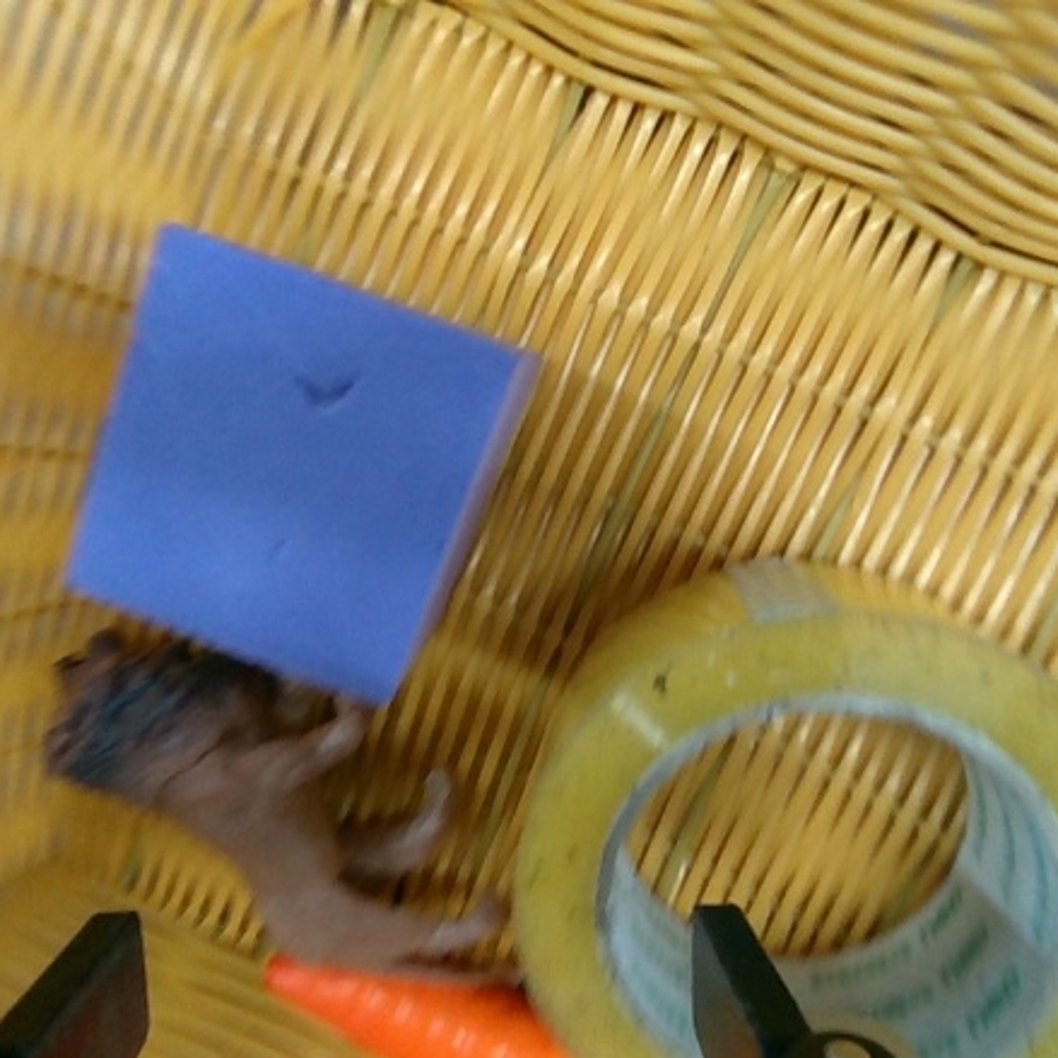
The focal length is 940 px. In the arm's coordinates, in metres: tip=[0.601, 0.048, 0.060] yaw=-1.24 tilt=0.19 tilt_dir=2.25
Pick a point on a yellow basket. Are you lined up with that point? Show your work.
Yellow basket: at (876, 283)
Going straight down, the gripper lands at: (476, 797)
Error right in the picture ≈ 0.081 m
Error up in the picture ≈ 0.112 m
Picture right, in the arm's axes = (cos(yaw), sin(yaw)) = (cos(-1.24), sin(-1.24)) = (0.325, -0.946)
Picture up, in the arm's axes = (-sin(yaw), cos(yaw)) = (0.946, 0.325)
Move = error right × picture right + error up × picture up = 0.081 × (0.325, -0.946) + 0.112 × (0.946, 0.325) = (0.132, -0.040) m
Target = tip + move = (0.601, 0.048) + (0.132, -0.040) = (0.733, 0.008) m
Distance to move = √(0.132² + (-0.040)²) = 0.138 m
Lined up (within 0.02 m)? 0.138 ≥ 0.02, so no
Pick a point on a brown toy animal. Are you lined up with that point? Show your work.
Brown toy animal: at (174, 729)
Going straight down, the gripper lands at: (476, 797)
Error right in the picture ≈ -0.059 m
Error up in the picture ≈ 0.023 m
Picture right, in the arm's axes = (cos(yaw), sin(yaw)) = (cos(-1.24), sin(-1.24)) = (0.325, -0.946)
Picture up, in the arm's axes = (-sin(yaw), cos(yaw)) = (0.946, 0.325)
Move = error right × picture right + error up × picture up = -0.059 × (0.325, -0.946) + 0.023 × (0.946, 0.325) = (0.003, 0.063) m
Target = tip + move = (0.601, 0.048) + (0.003, 0.063) = (0.604, 0.111) m
Distance to move = √(0.003² + 0.063²) = 0.063 m
Lined up (within 0.02 m)? 0.063 ≥ 0.02, so no
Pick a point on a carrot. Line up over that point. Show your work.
Carrot: at (473, 1042)
Going straight down, the gripper lands at: (476, 797)
Error right in the picture ≈ 0.002 m
Error up in the picture ≈ -0.050 m
Picture right, in the arm's axes = (cos(yaw), sin(yaw)) = (cos(-1.24), sin(-1.24)) = (0.325, -0.946)
Picture up, in the arm's axes = (-sin(yaw), cos(yaw)) = (0.946, 0.325)
Move = error right × picture right + error up × picture up = 0.002 × (0.325, -0.946) + (-0.050) × (0.946, 0.325) = (-0.047, -0.018) m
Target = tip + move = (0.601, 0.048) + (-0.047, -0.018) = (0.554, 0.030) m
Distance to move = √((-0.047)² + (-0.018)²) = 0.050 m
Already lined up (within 0.02 m)? 0.050 ≥ 0.02, so no
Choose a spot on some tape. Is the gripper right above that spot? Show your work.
Tape: at (1037, 957)
Going straight down, the gripper lands at: (476, 797)
Error right in the picture ≈ 0.110 m
Error up in the picture ≈ -0.010 m
Picture right, in the arm's axes = (cos(yaw), sin(yaw)) = (cos(-1.24), sin(-1.24)) = (0.325, -0.946)
Picture up, in the arm's axes = (-sin(yaw), cos(yaw)) = (0.946, 0.325)
Move = error right × picture right + error up × picture up = 0.110 × (0.325, -0.946) + (-0.010) × (0.946, 0.325) = (0.026, -0.107) m
Target = tip + move = (0.601, 0.048) + (0.026, -0.107) = (0.627, -0.059) m
Distance to move = √(0.026² + (-0.107)²) = 0.110 m
Lined up (within 0.02 m)? 0.110 ≥ 0.02, so no
